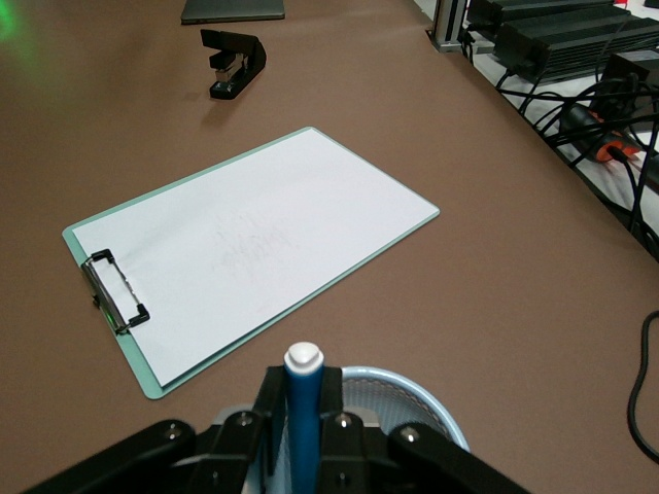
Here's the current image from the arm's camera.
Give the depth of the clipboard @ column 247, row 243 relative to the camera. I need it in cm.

The clipboard @ column 247, row 243 sits about 37.3 cm away.

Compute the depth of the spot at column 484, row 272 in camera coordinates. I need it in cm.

I'd say 35.4 cm.

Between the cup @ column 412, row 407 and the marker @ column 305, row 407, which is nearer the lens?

The marker is nearer the lens.

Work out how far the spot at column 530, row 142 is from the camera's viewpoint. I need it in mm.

Somewhere near 503 mm.

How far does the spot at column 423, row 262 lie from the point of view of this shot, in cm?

I'd say 36.1 cm.

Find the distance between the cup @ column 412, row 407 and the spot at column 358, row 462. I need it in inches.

Close to 3.9 in.

